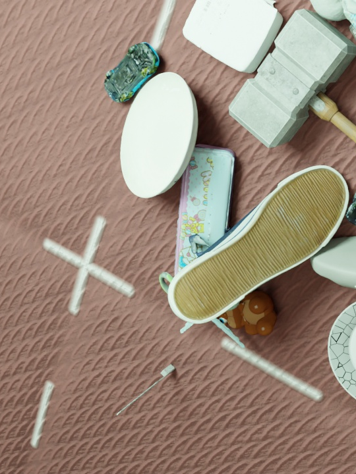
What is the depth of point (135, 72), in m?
0.884
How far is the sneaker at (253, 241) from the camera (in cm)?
84.7
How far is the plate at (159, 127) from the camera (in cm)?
87.5
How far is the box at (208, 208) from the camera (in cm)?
91.3
